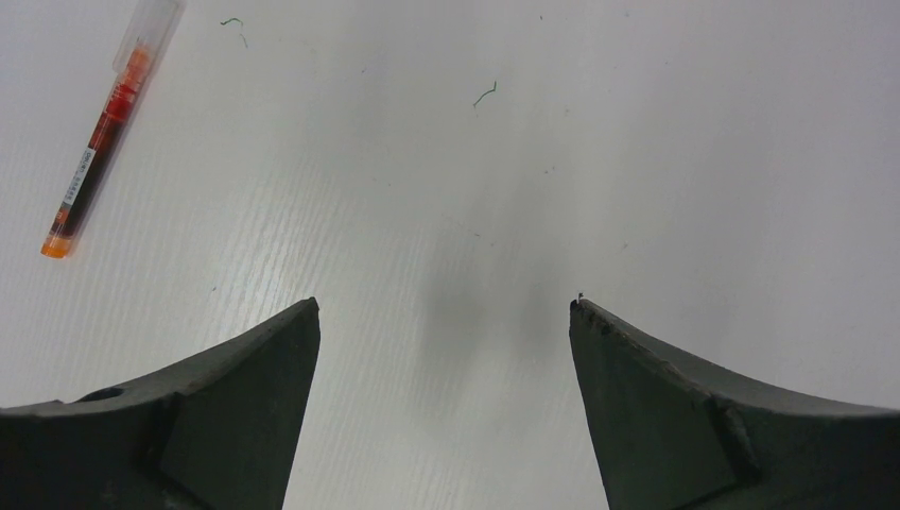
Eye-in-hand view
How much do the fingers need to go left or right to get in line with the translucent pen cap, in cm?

Left by 14.9 cm

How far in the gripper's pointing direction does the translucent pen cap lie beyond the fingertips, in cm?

Approximately 15.1 cm

